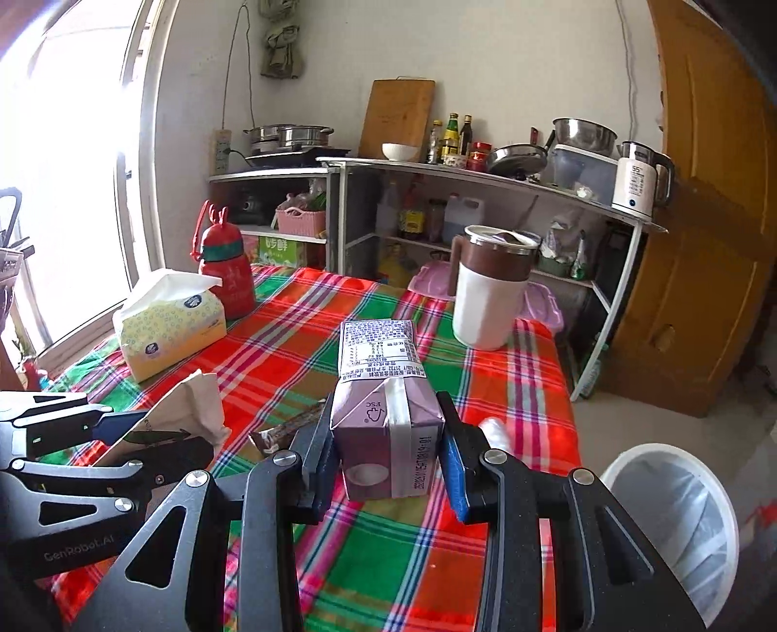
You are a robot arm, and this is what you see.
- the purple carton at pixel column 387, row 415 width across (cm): 3.5
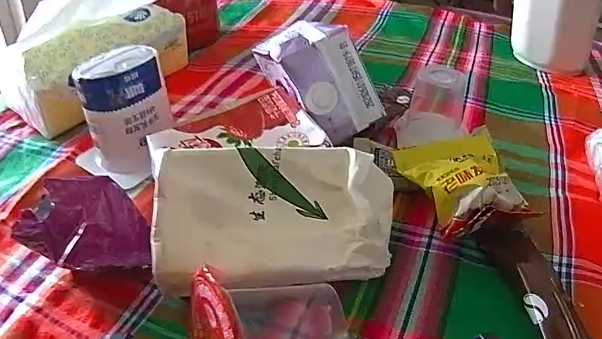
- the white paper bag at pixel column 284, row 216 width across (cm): 4.9
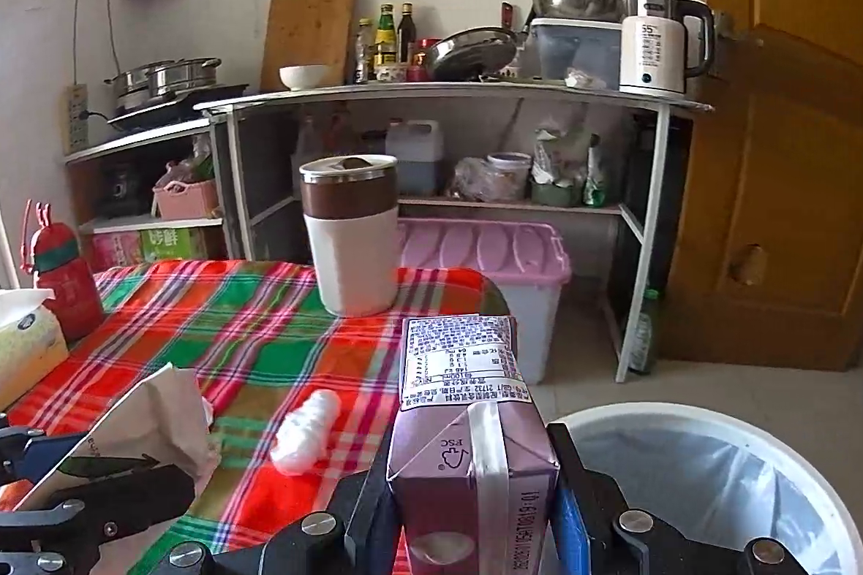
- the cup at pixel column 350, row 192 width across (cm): 7.7
